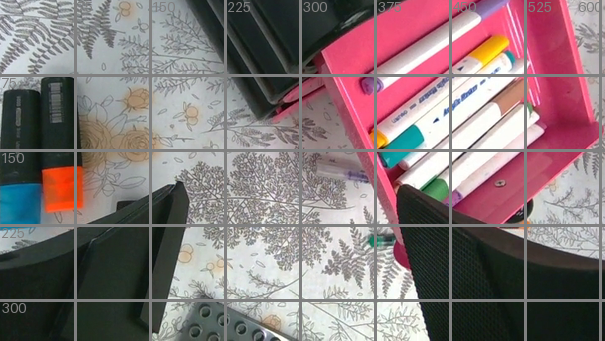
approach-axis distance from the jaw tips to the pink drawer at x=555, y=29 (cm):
12.9
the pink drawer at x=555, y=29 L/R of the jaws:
right
